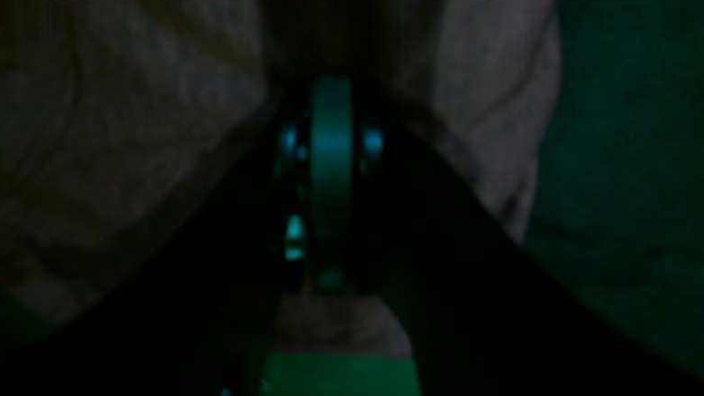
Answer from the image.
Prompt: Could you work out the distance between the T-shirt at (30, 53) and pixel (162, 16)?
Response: 4.2 centimetres.

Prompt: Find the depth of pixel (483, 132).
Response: 11.5 centimetres.

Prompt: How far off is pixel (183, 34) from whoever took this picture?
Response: 11.8 centimetres.

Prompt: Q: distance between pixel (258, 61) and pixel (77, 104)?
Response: 5.5 centimetres.

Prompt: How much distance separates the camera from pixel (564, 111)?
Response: 12.5 centimetres.

